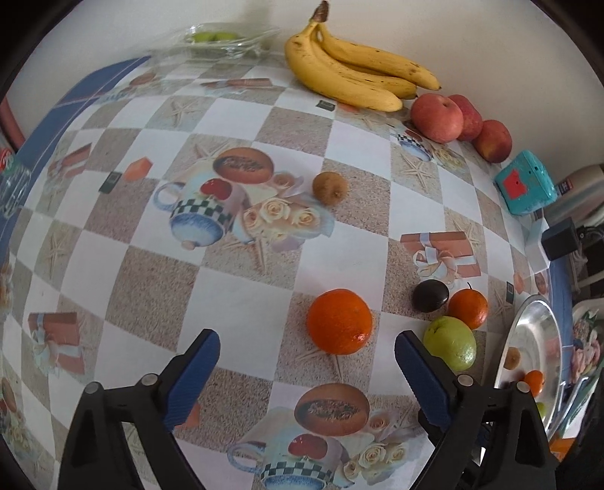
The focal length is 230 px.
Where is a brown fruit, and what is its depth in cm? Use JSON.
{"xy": [330, 187], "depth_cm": 16.1}
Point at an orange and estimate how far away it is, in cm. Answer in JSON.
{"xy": [338, 319], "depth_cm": 12.2}
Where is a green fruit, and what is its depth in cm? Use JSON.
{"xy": [449, 339], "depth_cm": 13.0}
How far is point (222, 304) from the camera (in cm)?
14.3
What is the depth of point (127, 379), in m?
0.11
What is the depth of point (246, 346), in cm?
13.8
